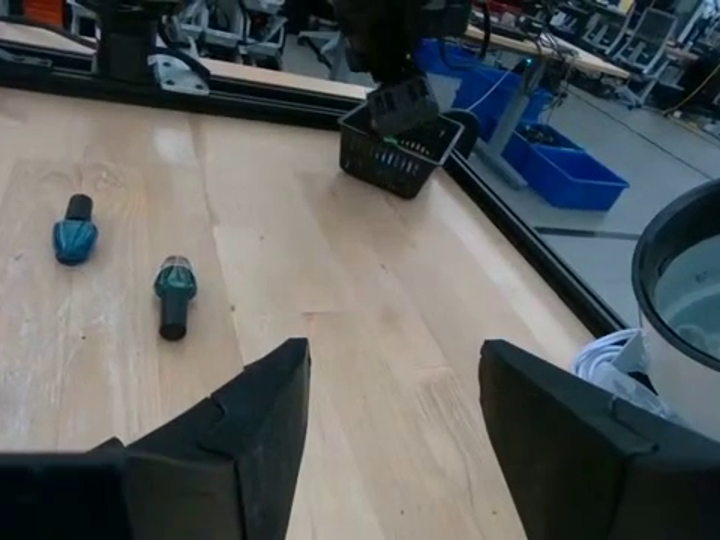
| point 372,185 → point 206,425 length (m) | 0.47 |
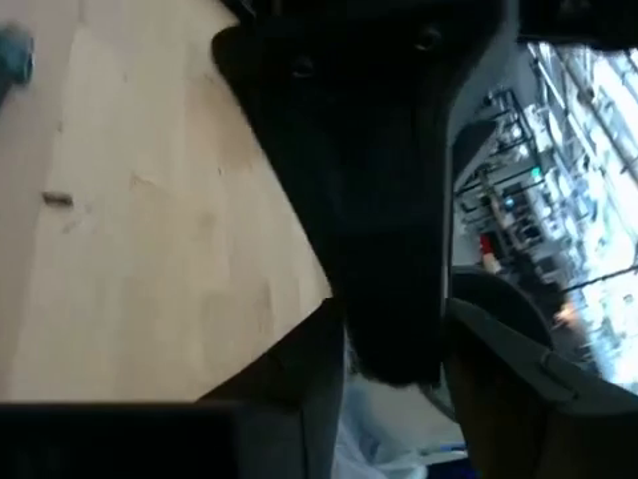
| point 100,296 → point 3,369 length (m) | 0.06 |
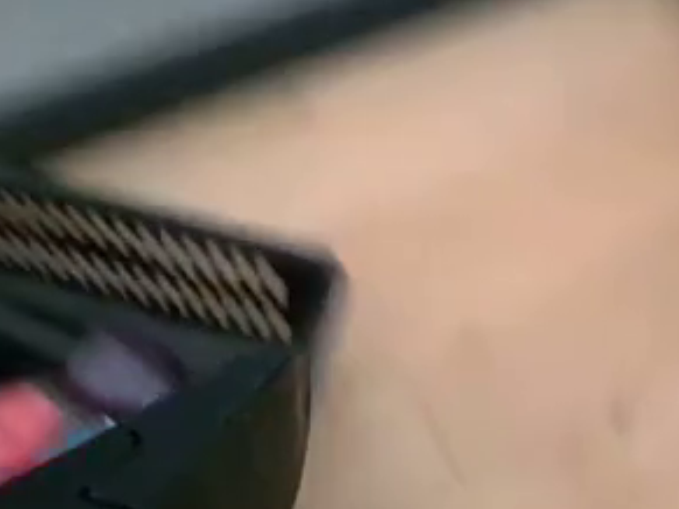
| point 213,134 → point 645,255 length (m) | 0.16 |
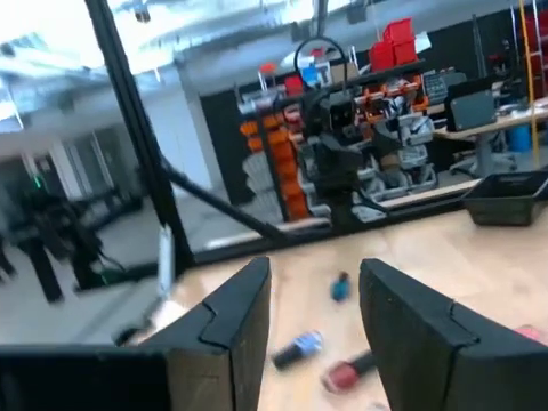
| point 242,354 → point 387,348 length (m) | 0.04 |
